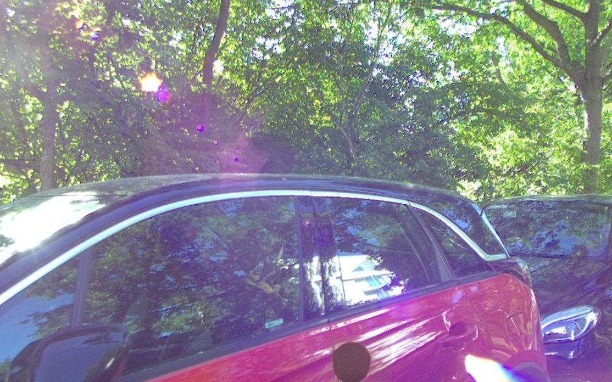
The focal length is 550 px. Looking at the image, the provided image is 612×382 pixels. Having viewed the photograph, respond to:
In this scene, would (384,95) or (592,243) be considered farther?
(384,95)

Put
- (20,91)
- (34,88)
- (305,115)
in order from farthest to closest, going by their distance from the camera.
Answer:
(305,115) → (20,91) → (34,88)

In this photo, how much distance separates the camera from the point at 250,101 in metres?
10.7

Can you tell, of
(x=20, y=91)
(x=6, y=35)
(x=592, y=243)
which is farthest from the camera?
(x=20, y=91)

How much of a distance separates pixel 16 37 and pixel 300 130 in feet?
26.7

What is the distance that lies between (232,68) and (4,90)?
4010mm

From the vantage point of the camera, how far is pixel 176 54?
5.89 metres

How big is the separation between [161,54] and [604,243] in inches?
178

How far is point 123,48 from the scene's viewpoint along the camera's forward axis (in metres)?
4.50

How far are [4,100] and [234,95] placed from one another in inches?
163

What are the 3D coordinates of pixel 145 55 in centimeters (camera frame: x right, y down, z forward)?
(-145, -117, 481)

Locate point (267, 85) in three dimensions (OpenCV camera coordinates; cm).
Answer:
(-77, -201, 1070)

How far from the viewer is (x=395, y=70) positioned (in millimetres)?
10308

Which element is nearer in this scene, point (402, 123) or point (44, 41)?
point (44, 41)

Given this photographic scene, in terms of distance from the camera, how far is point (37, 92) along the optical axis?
5647 mm

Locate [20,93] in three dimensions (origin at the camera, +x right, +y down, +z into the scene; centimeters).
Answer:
(-420, -139, 775)

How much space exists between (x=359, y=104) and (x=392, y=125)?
7.66 ft

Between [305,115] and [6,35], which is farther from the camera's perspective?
[305,115]

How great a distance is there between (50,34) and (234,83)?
552cm

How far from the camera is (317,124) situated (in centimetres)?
1222

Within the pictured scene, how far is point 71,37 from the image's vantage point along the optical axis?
177 inches

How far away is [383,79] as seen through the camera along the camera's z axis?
35.8 feet

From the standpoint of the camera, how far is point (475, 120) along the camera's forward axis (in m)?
10.9
